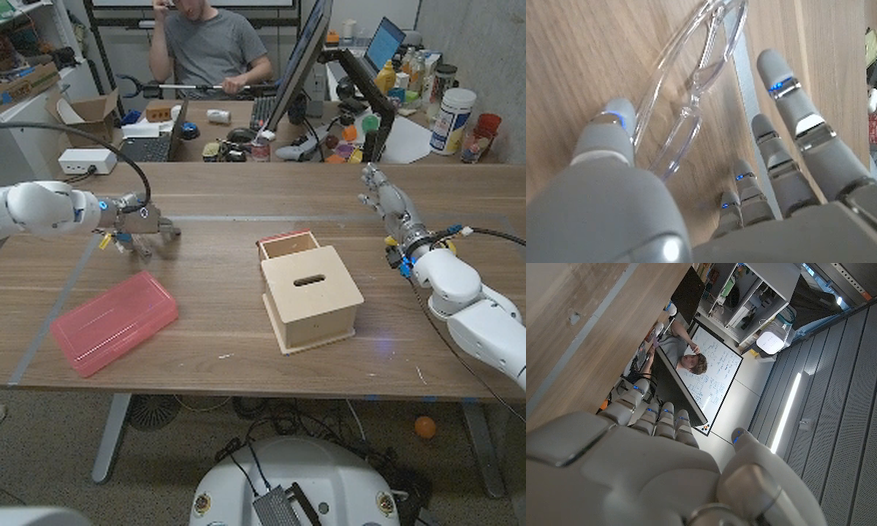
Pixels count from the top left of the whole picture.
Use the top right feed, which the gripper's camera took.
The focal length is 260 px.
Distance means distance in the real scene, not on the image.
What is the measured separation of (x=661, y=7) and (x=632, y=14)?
0.021 metres

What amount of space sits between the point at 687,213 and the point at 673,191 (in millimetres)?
22

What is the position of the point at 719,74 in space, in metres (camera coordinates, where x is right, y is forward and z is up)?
(0.014, 0.204, 0.039)

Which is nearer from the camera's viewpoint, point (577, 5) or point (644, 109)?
point (577, 5)

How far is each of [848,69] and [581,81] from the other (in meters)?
0.347

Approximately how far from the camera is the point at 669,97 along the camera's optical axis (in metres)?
0.174

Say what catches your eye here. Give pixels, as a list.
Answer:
- clear glasses (695, 79)

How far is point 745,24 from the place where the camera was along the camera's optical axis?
0.220m

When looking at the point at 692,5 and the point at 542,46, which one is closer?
the point at 542,46

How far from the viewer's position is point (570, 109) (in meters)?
0.135

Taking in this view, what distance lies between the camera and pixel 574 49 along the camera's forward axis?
136mm

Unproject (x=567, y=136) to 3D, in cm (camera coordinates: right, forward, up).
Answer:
(-7.0, 13.4, -0.3)

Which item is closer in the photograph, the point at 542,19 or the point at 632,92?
the point at 542,19

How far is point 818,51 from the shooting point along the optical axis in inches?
11.88

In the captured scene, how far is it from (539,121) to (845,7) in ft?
1.202

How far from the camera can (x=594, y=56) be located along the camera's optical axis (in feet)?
0.466

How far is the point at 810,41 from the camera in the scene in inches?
11.39

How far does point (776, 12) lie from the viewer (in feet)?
0.808
